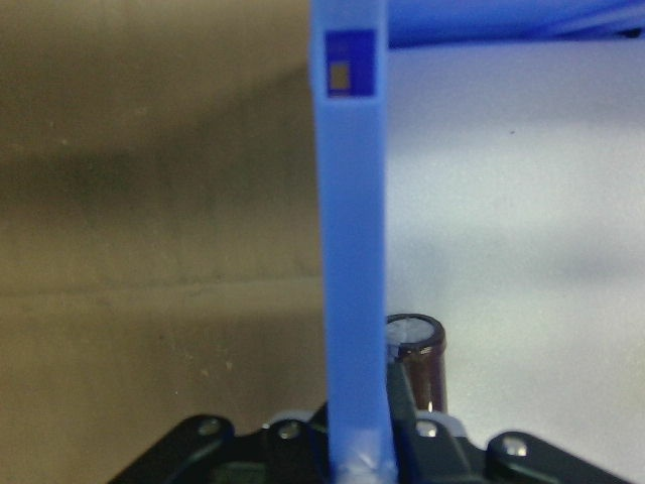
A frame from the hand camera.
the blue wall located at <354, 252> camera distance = 9cm
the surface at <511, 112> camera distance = 22cm
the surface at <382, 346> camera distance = 10cm
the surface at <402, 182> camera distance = 23cm
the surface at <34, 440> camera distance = 26cm
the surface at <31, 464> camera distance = 26cm
